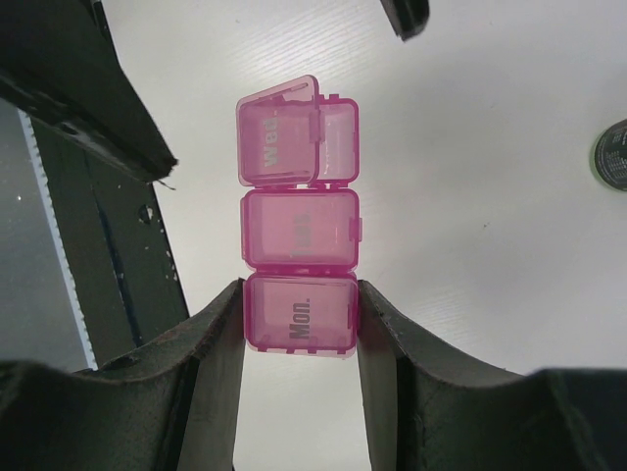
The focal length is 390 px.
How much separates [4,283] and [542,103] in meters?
0.541

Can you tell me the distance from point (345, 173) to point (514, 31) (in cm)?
24.0

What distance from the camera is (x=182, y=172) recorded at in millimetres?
353

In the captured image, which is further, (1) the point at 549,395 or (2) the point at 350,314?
(2) the point at 350,314

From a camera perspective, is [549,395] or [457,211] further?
[457,211]

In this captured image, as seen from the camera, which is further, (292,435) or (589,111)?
(292,435)

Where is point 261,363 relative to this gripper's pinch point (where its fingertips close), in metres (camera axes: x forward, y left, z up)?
(0.195, 0.043, -0.092)

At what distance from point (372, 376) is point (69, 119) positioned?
3.82 inches

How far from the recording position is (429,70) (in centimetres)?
29.3

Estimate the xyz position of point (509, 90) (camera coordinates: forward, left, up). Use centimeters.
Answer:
(28.0, -14.5, 10.9)

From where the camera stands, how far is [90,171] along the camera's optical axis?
1.232 ft

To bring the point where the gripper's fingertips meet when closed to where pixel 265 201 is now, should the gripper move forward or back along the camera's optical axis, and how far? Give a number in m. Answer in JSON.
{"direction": "back", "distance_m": 0.019}

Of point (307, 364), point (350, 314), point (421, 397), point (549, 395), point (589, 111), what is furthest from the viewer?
point (307, 364)

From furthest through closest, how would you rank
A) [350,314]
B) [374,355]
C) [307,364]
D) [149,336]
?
1. [149,336]
2. [307,364]
3. [350,314]
4. [374,355]

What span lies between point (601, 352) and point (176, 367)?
1.032ft

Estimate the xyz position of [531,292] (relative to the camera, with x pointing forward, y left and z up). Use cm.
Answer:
(28.4, -16.2, -4.0)

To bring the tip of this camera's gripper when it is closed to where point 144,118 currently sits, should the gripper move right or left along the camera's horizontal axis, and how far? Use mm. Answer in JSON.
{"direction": "left", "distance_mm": 39}

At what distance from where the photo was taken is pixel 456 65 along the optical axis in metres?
0.288

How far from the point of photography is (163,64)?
353 millimetres

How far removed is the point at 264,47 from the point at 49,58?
0.281m

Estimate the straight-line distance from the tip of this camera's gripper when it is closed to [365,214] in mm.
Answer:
174

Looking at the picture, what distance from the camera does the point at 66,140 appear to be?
1.246 ft

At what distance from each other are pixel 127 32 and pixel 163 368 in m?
0.394

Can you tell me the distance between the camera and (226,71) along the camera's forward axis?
13.24 inches

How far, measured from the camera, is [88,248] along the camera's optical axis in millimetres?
381

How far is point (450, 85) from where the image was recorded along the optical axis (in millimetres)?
290

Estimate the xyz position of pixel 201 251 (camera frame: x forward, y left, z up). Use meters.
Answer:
(0.353, 0.103, -0.012)
